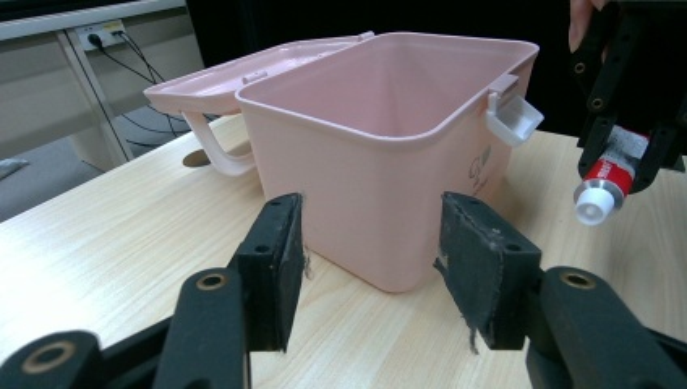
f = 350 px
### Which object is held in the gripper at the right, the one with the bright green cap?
The gripper at the right holds a small tube, but its cap is white, not green.

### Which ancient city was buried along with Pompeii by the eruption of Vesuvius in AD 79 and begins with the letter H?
The city was Herculaneum.

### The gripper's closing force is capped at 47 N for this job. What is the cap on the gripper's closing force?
The gripper's closing force is capped at 47 N.

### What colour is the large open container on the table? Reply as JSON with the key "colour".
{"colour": "pink"}

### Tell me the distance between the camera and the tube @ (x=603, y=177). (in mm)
Its depth is about 182 millimetres.

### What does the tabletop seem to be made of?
Light wood or wood-effect laminate

